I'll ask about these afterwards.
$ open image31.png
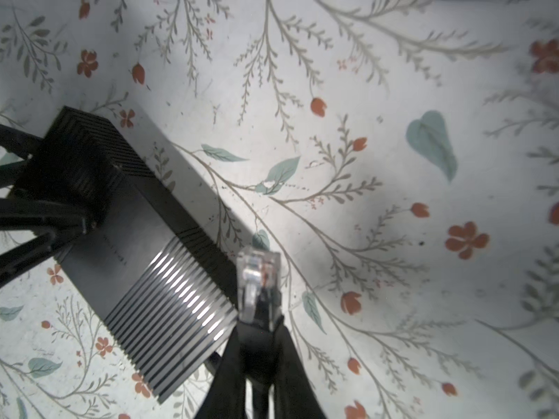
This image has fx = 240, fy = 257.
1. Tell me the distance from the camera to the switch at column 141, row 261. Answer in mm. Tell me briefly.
113mm from the camera.
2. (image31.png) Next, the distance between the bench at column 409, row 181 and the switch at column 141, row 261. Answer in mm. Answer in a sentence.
That's roughly 137mm.
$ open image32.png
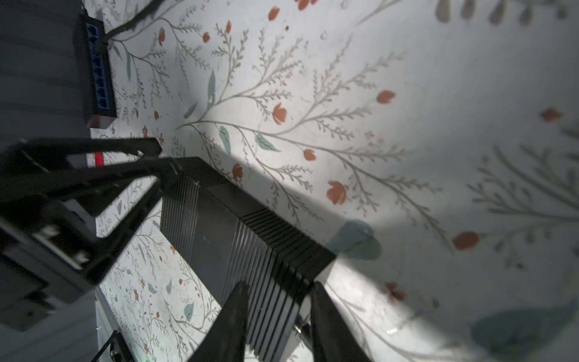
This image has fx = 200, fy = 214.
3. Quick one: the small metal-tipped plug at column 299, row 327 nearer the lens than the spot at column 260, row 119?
Yes.
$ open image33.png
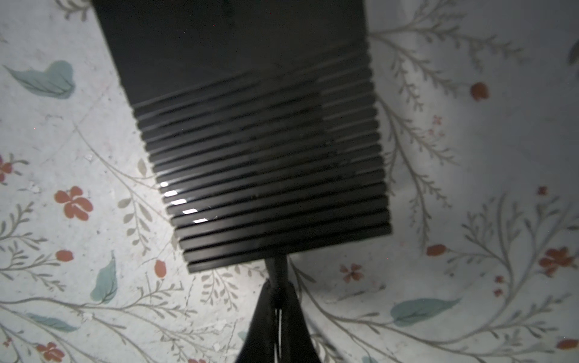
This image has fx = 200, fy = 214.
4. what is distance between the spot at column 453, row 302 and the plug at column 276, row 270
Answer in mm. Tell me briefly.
Roughly 87mm.
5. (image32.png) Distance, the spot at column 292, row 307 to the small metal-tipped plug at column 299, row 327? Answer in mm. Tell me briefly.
About 32mm, straight-line.
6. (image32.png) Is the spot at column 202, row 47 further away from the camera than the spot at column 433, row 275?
Yes.
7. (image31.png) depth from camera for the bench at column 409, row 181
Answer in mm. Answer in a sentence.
It's about 120mm away.
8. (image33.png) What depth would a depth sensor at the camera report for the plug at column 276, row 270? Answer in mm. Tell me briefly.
Somewhere near 84mm.
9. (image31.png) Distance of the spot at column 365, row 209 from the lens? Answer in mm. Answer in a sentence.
It's about 124mm away.
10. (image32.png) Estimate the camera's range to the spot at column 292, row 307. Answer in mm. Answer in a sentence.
It's roughly 96mm from the lens.
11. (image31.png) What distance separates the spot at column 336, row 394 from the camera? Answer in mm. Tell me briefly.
Somewhere near 131mm.
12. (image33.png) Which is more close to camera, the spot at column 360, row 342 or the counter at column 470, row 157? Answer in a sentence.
The counter at column 470, row 157 sits closer.
